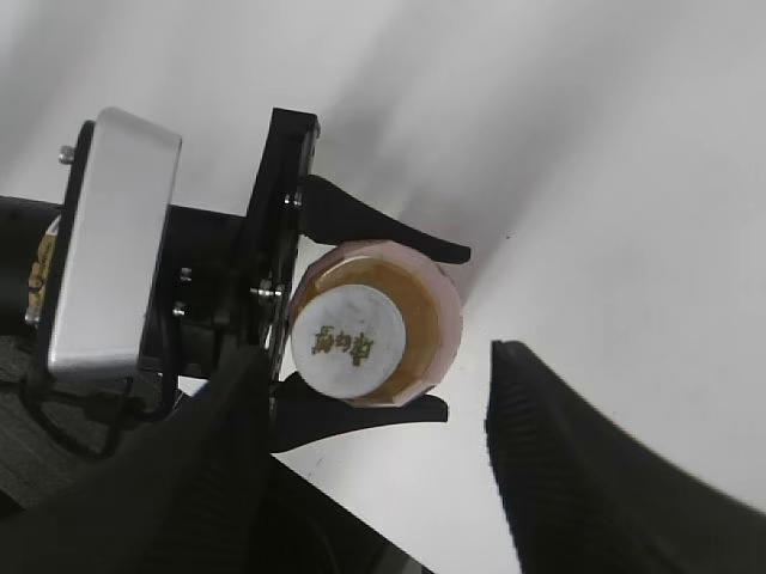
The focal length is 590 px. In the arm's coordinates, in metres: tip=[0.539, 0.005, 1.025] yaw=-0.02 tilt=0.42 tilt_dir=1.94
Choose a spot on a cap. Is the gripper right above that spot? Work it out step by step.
Cap: pixel (350, 341)
Going straight down, the gripper lands at: (401, 351)
Offset right in the picture ~ -0.014 m
Offset up in the picture ~ 0.003 m
Picture right, in the arm's axes = (cos(yaw), sin(yaw)) = (cos(-0.02), sin(-0.02)) = (1.000, -0.020)
Picture up, in the arm's axes = (-sin(yaw), cos(yaw)) = (0.020, 1.000)
Move = offset right * picture right + offset up * picture up = -0.014 * (1.000, -0.020) + 0.003 * (0.020, 1.000) = (-0.014, 0.003) m
New position = tip + move = (0.539, 0.005) + (-0.014, 0.003) = (0.525, 0.008) m
Distance to move = sqrt((-0.014)**2 + 0.003**2) = 0.014 m
Lined up (within 0.02 m)? 0.014 < 0.02, so yes
